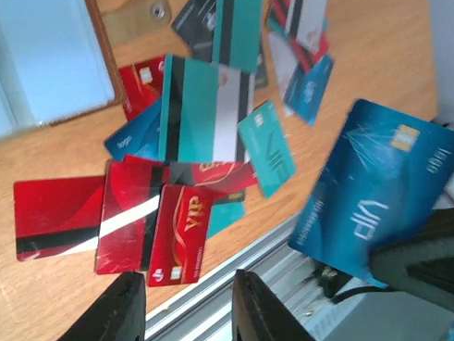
What's the range from the camera to the blue VIP card at pixel (x=391, y=164) (cm)? Use a full sentence. Answer: In this image, the depth of the blue VIP card at pixel (x=391, y=164) is roughly 17.0 cm.
What's the forward offset of the red credit card at pixel (x=186, y=206) from the fingertips along the tool axis (cm)? Use a full sentence. Answer: Moving straight along its axis, the tool tip reaches the level of the red credit card at pixel (x=186, y=206) after 18.8 cm.
Would a move to the left bring the gripper in line with the blue VIP card at pixel (x=391, y=164)? Answer: nope
Need the left-right offset of the red credit card at pixel (x=186, y=206) wrt the fingertips. Give it in cm. Use a full sentence. Answer: Seen from the wrist camera, the red credit card at pixel (x=186, y=206) is offset from the fingertips by 0.4 cm to the left.
